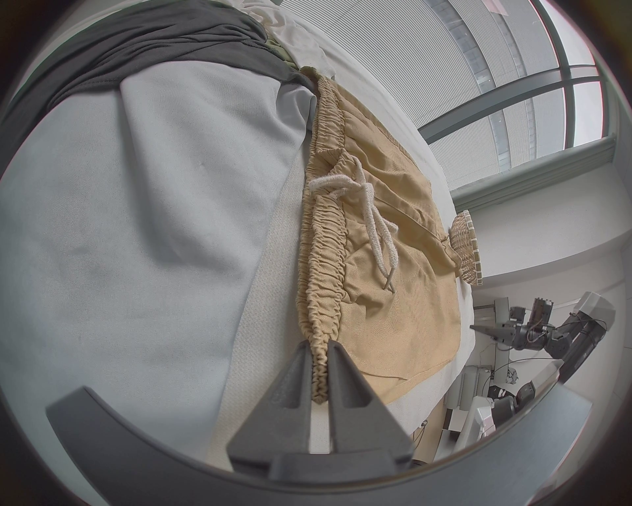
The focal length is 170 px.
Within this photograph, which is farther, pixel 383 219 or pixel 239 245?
pixel 383 219

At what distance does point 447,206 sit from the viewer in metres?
0.66

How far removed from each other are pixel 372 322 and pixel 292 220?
106mm

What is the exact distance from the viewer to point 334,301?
10.1 centimetres

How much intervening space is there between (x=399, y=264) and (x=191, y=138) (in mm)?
214

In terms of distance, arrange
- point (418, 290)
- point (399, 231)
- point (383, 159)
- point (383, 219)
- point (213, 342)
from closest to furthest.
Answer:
point (213, 342), point (383, 219), point (383, 159), point (399, 231), point (418, 290)

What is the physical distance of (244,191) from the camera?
0.297 ft

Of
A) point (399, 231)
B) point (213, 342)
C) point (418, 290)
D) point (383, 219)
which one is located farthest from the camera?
point (418, 290)

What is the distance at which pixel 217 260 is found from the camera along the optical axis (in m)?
0.07

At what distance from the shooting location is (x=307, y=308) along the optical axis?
0.306ft

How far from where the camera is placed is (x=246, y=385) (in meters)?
0.08

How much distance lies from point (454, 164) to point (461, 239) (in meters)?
1.30

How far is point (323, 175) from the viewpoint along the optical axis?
13.7 cm

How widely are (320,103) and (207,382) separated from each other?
22.4 cm

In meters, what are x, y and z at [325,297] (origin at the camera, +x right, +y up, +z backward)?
(0.006, -0.026, -0.098)

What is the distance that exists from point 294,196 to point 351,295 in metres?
0.08

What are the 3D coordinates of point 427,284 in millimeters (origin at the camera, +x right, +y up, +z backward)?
(179, -50, -241)

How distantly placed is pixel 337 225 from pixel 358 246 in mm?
24

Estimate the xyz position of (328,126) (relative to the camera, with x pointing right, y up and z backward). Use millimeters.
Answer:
(12, 119, -138)

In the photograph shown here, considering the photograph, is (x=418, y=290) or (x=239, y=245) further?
(x=418, y=290)

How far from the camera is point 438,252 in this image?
0.26 metres

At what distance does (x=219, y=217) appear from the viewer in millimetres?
77

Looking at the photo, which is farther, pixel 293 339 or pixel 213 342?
pixel 293 339
